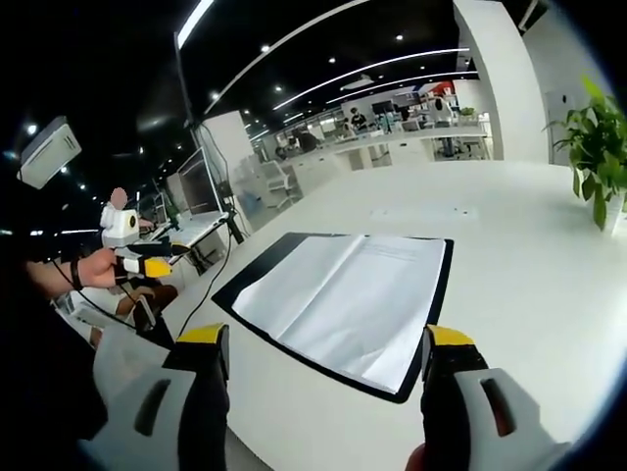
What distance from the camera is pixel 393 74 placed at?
3.945 meters

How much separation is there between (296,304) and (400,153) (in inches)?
91.77

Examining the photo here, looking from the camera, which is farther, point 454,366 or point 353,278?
point 353,278

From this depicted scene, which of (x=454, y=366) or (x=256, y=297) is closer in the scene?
(x=454, y=366)

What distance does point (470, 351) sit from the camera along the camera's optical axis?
0.272ft

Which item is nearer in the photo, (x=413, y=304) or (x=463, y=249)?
(x=413, y=304)

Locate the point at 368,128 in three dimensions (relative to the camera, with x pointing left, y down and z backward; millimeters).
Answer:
(-1269, -2989, -4865)

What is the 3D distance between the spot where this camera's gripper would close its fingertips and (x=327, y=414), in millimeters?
145

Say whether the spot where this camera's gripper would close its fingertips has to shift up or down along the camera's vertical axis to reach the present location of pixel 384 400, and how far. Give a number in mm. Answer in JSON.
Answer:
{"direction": "down", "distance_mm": 115}

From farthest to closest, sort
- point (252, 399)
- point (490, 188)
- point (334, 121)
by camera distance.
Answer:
point (334, 121), point (490, 188), point (252, 399)

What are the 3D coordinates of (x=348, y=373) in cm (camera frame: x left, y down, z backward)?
(-3.1, 15.4, -20.3)

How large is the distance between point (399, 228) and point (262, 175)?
347.5cm

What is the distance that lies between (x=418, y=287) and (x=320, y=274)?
19.0 cm

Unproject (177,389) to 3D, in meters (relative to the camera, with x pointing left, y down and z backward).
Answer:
(0.070, 0.072, -0.062)

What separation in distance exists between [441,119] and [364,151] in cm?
208.9

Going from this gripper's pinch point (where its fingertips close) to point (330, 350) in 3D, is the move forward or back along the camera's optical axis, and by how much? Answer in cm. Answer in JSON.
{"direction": "forward", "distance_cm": 11.7}

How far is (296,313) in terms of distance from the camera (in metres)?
0.326

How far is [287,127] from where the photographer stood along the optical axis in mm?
4780

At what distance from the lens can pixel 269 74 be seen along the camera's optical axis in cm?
325.8

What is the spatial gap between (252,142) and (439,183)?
4.766m

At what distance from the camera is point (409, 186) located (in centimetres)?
68.4

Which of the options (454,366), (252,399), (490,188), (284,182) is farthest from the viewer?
(284,182)

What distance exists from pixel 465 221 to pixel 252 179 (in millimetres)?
3883

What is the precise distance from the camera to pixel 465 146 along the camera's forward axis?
10.019 ft

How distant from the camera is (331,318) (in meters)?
0.293

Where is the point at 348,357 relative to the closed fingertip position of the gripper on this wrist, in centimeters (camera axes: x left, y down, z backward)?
(-2.9, 8.1, -9.7)

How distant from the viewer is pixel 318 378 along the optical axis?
222mm
